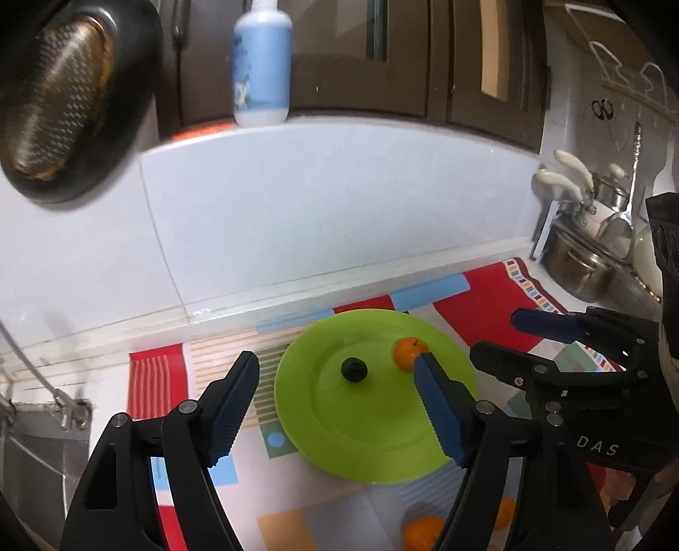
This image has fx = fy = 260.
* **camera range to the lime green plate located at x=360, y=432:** 0.226 m.
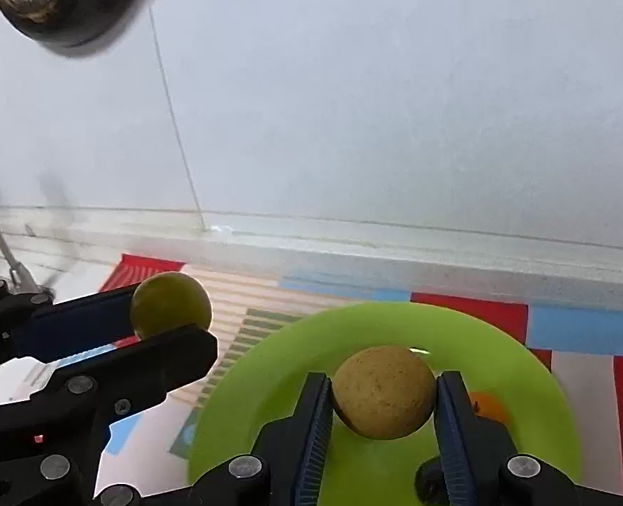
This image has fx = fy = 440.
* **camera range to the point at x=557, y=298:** 0.274 m.
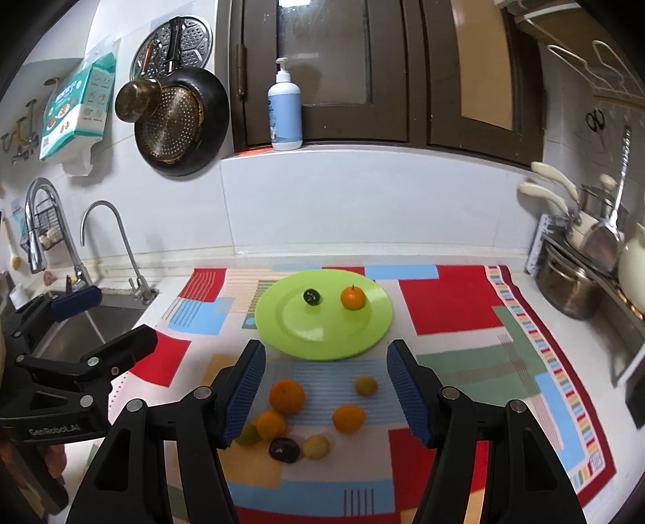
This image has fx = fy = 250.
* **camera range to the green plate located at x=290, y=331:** 0.371 m.
